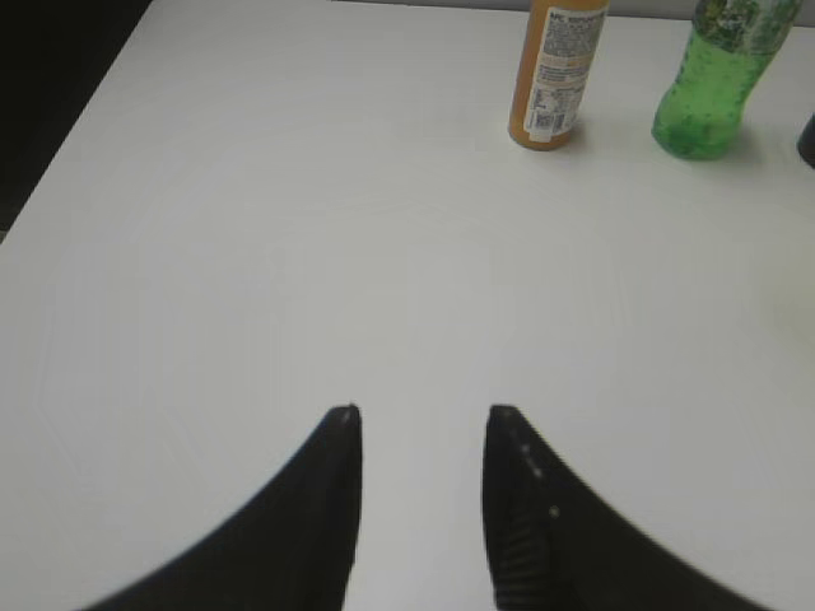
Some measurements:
Would turning the camera left swing it away from or toward the green plastic bottle near 715,79?
away from
Suppose the frame were flipped horizontally; would the orange juice bottle near 554,74 then be rightward of the green plastic bottle near 715,79?
yes
Left or right: which direction should I push the orange juice bottle near 554,74 to widen its gap from the photo's centre line?
right
